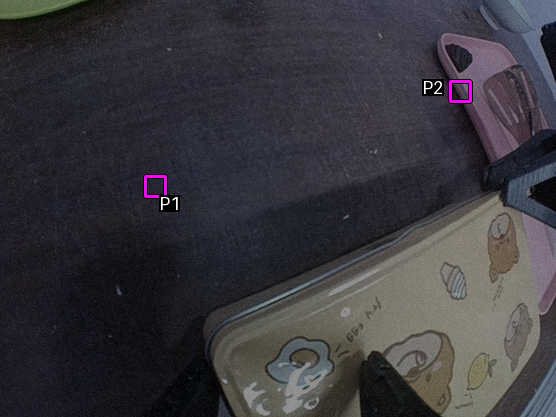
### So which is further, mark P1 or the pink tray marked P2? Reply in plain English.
Between mark P1 and the pink tray marked P2, the one lying at greater depth is the pink tray marked P2.

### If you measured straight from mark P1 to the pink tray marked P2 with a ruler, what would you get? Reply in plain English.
The distance separating mark P1 and the pink tray marked P2 is roughly 252 mm.

